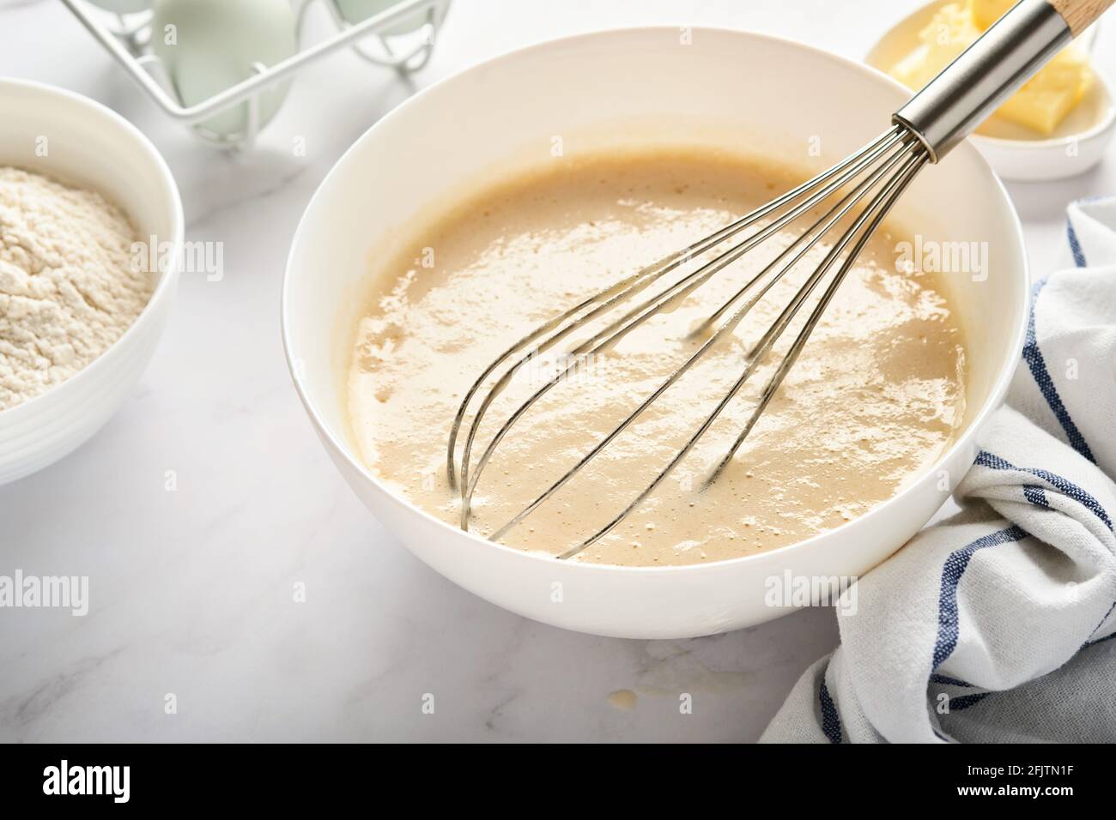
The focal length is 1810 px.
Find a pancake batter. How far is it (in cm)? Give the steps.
Location: (585, 249)
Opposite edges: (357, 338), (960, 405)
Apparent span = sqrt((960 - 357)^2 + (405 - 338)^2) = 607 px
Physical span: about 19.6 cm
Distance from the camera = focal length * physical span / apparent span = 1810 * 19.6 / 607 = 58.4 cm
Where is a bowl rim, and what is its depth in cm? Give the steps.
Location: (709, 566)
Opposite edges: (279, 304), (1021, 331)
Apparent span = sqrt((1021 - 279)^2 + (331 - 304)^2) = 742 px
Physical span: about 21.4 cm
Distance from the camera = focal length * physical span / apparent span = 1810 * 21.4 / 742 = 52.2 cm
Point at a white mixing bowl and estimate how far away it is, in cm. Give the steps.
Location: (606, 117)
Opposite edges: (288, 268), (1025, 290)
Apparent span = sqrt((1025 - 288)^2 + (290 - 268)^2) = 737 px
Physical span: about 24.9 cm
Distance from the camera = focal length * physical span / apparent span = 1810 * 24.9 / 737 = 61.2 cm
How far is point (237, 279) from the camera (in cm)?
66.7
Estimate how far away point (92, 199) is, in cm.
62.7
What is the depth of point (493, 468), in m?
0.560
